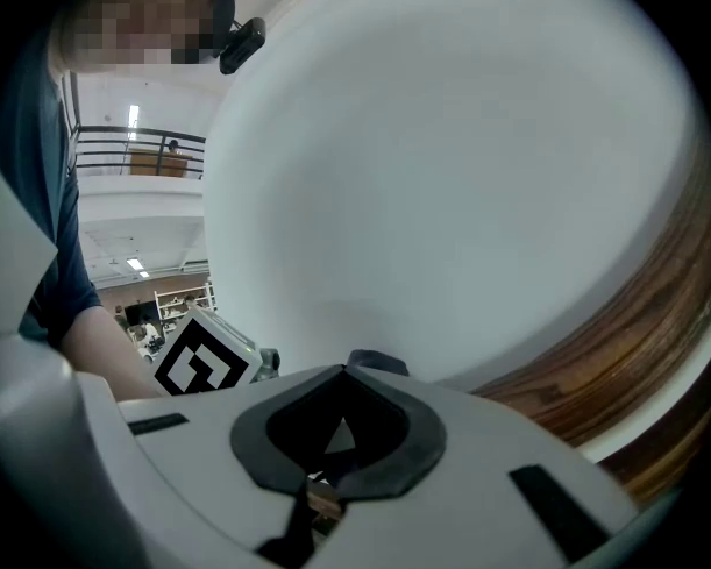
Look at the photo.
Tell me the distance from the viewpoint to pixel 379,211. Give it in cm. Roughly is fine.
Estimated at 18 cm.
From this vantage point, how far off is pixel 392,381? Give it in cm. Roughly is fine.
It's roughly 9 cm from the lens.
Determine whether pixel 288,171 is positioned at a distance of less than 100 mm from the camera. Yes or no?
no
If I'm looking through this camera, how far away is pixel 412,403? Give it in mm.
65 mm, roughly.
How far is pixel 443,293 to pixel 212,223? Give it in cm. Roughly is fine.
Approximately 64 cm.
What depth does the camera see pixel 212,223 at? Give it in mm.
447 mm from the camera.
